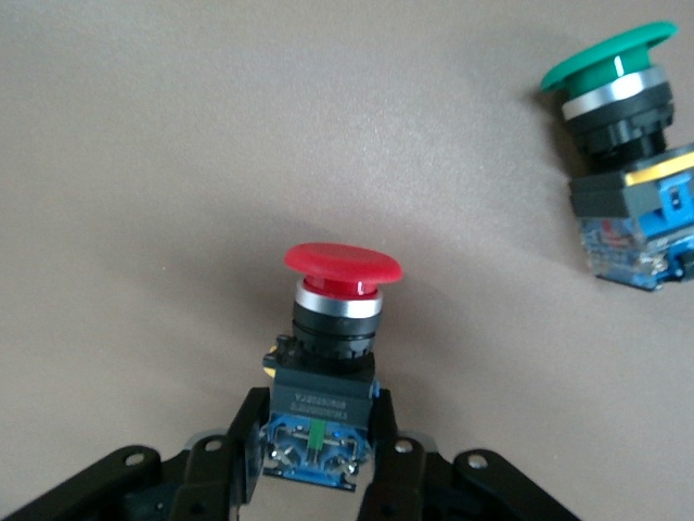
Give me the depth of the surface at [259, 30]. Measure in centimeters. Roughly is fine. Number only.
16
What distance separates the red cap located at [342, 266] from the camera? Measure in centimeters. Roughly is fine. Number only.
13
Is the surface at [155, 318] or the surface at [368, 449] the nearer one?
surface at [368, 449]
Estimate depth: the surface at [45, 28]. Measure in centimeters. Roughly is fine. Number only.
17
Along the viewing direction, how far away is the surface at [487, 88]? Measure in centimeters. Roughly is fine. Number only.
16
